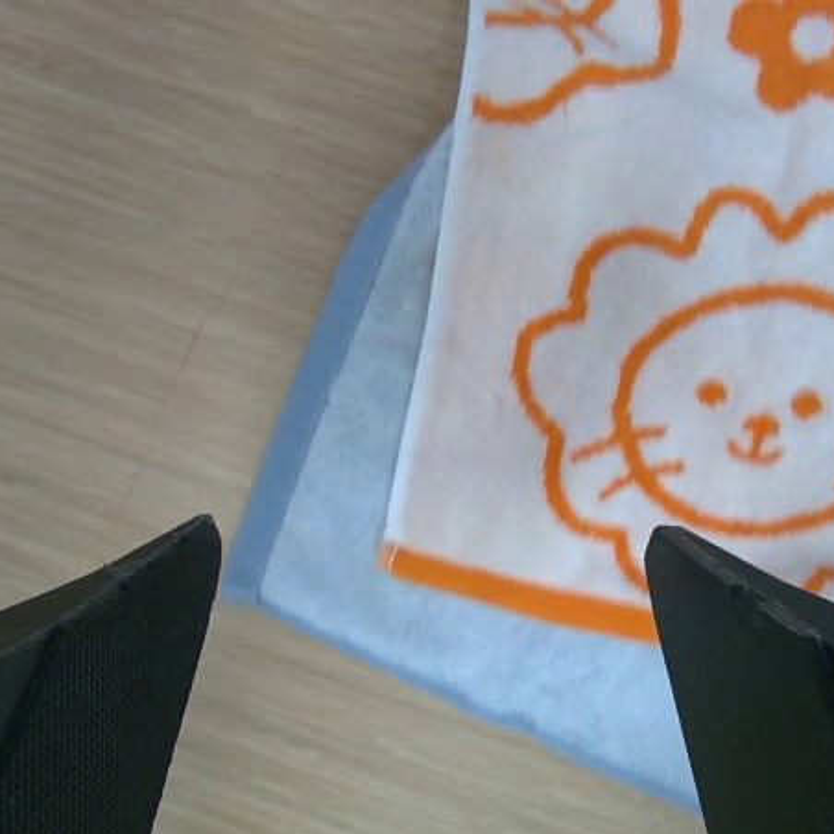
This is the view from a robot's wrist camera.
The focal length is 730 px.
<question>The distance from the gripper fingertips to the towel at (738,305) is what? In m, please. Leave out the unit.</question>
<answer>0.173</answer>
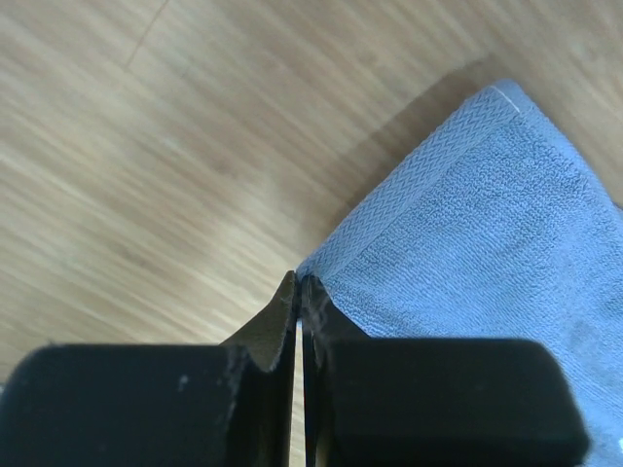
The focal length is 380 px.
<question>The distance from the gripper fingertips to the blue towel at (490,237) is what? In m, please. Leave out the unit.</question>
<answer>0.082</answer>
